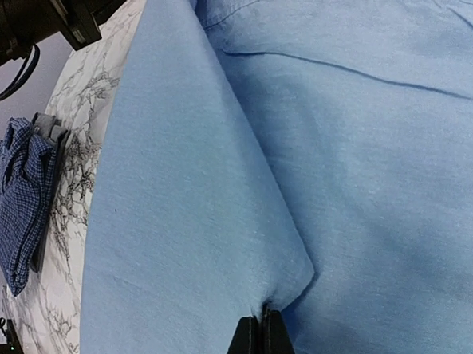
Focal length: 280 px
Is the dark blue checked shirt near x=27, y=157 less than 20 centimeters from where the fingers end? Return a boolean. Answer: false
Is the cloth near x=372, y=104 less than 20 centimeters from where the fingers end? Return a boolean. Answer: true
